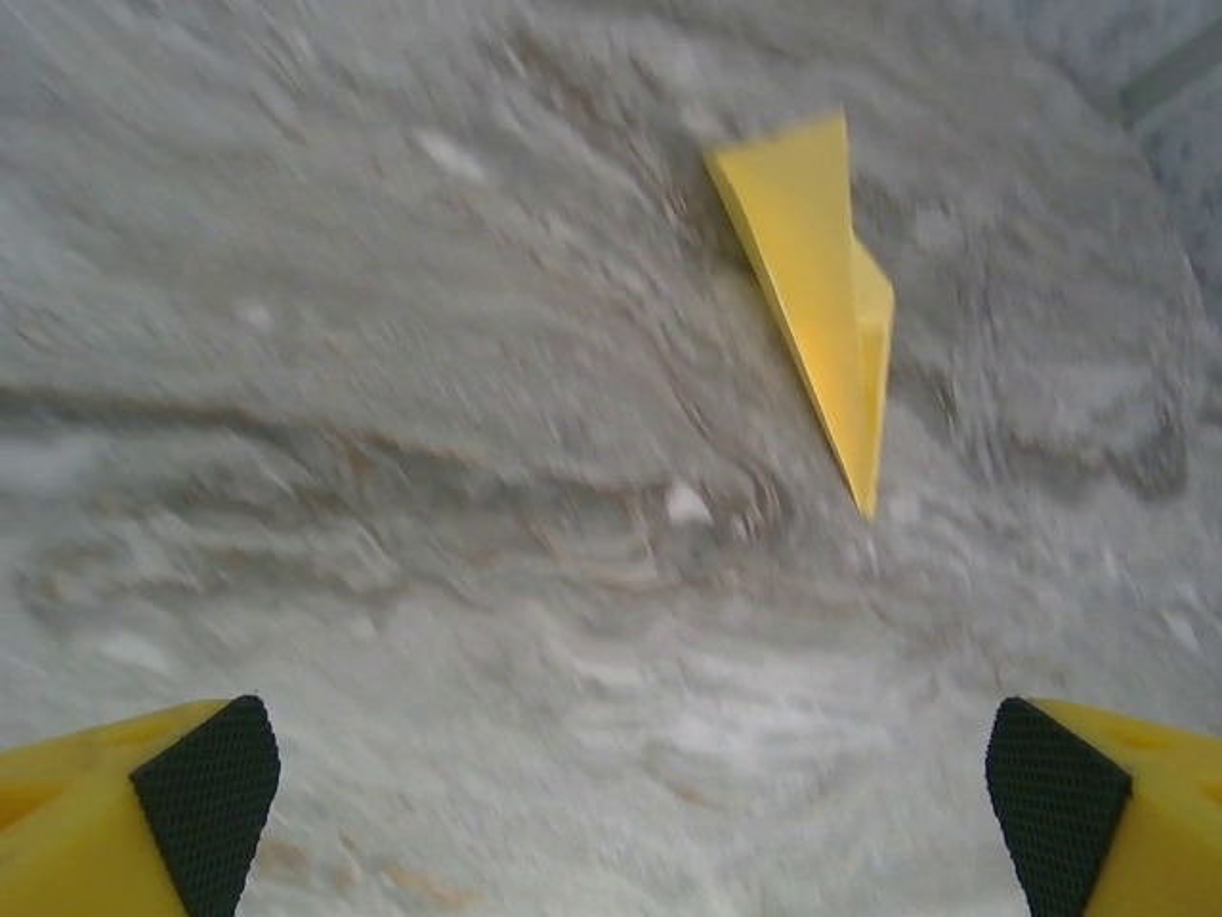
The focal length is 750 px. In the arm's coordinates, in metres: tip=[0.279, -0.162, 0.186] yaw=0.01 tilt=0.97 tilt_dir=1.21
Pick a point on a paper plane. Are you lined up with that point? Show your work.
Paper plane: pixel (783, 182)
Going straight down, the gripper lands at: (376, 778)
Error right in the image ≈ 0.147 m
Error up in the image ≈ 0.268 m
Image right, in the arm's axes = (cos(yaw), sin(yaw)) = (cos(0.01), sin(0.01)) = (1.000, 0.010)
Image up, in the arm's axes = (-sin(yaw), cos(yaw)) = (-0.010, 1.000)
Move = error right × image right + error up × image up = 0.147 × (1.000, 0.010) + 0.268 × (-0.010, 1.000) = (0.144, 0.269) m
Target = tip + move = (0.279, -0.162) + (0.144, 0.269) = (0.423, 0.107) m
Distance to move = √(0.144² + 0.269²) = 0.305 m
Lined up (within 0.02 m)? 0.305 ≥ 0.02, so no
